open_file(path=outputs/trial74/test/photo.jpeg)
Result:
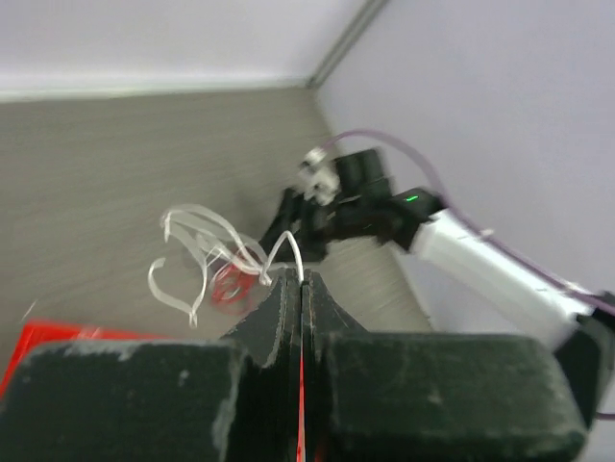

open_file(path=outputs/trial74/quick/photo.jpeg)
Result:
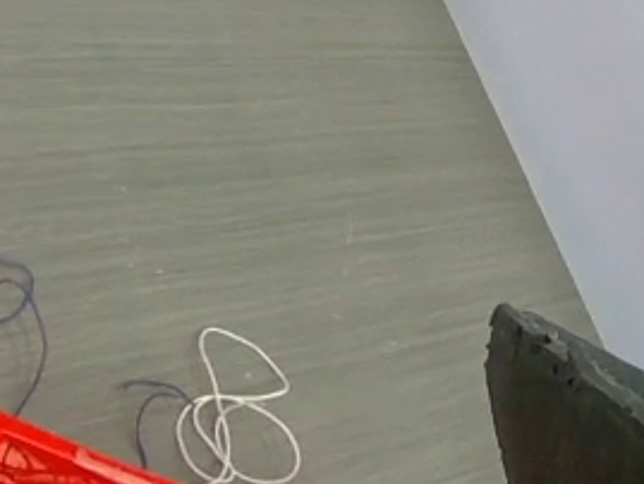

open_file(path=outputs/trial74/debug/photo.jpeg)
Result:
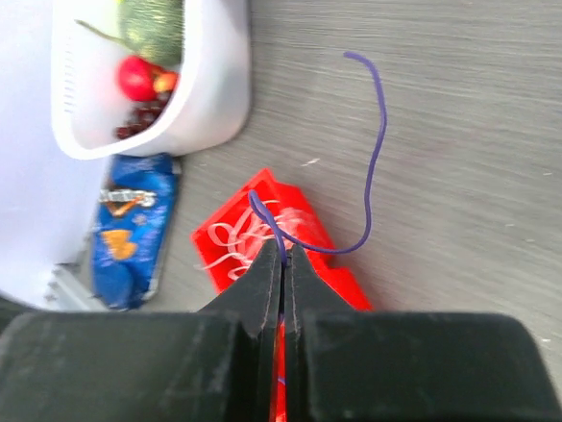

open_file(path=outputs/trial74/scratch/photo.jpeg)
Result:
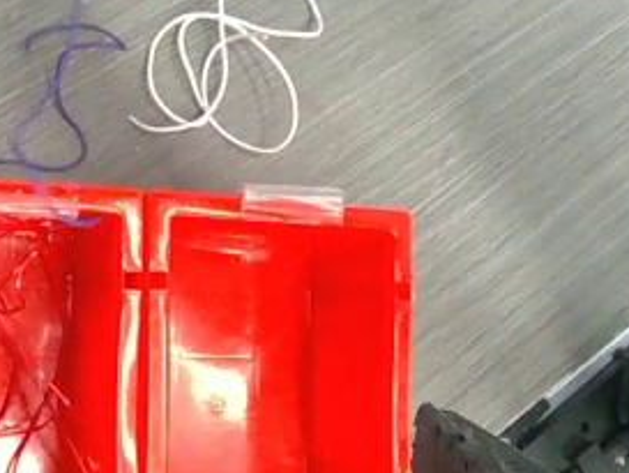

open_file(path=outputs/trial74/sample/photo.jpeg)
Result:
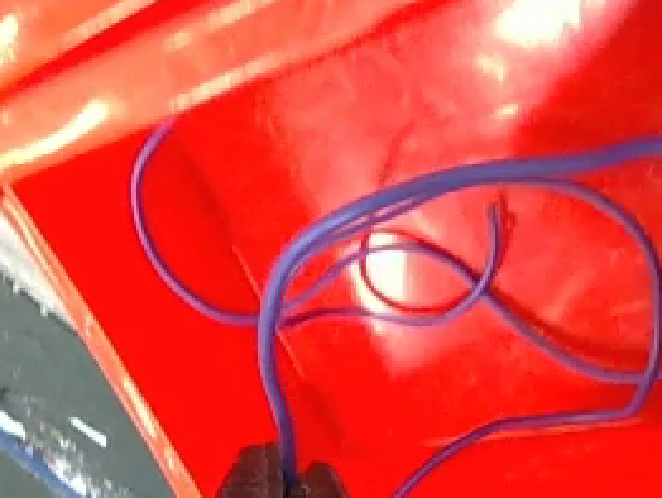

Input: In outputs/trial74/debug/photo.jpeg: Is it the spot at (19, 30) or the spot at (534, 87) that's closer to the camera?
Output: The spot at (534, 87).
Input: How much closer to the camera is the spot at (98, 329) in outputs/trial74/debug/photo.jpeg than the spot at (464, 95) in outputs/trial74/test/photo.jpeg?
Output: 67.6 cm.
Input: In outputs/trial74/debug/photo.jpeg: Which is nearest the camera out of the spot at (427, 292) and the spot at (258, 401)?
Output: The spot at (258, 401).
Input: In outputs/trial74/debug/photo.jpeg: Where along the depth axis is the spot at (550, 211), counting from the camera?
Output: 33.7 cm.
